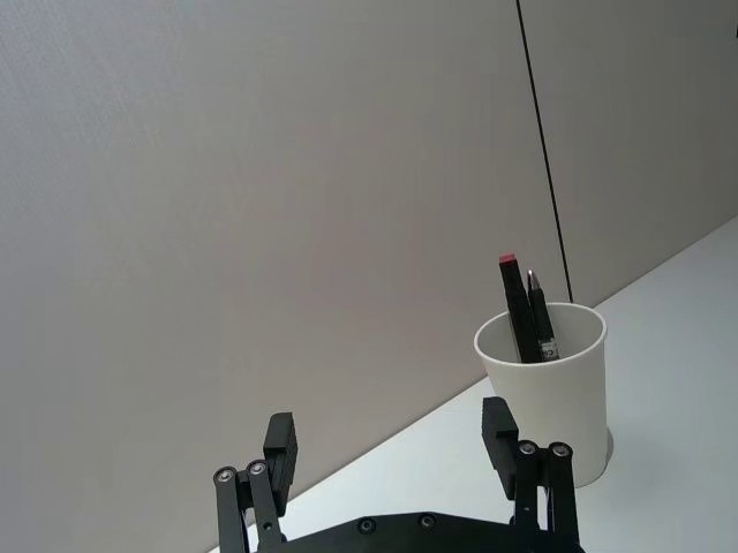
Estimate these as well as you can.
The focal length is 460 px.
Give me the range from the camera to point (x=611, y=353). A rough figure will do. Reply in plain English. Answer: About 45 centimeters from the camera.
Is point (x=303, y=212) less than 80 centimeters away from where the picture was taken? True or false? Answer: true
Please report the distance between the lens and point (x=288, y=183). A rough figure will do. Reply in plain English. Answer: I'd estimate 35 centimeters.
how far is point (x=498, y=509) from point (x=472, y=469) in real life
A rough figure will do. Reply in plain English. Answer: It's about 4 centimeters.
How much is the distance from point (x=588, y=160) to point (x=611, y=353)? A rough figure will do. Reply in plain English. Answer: That's roughly 21 centimeters.
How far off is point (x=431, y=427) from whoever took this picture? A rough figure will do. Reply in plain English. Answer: The camera is 44 centimeters from point (x=431, y=427).
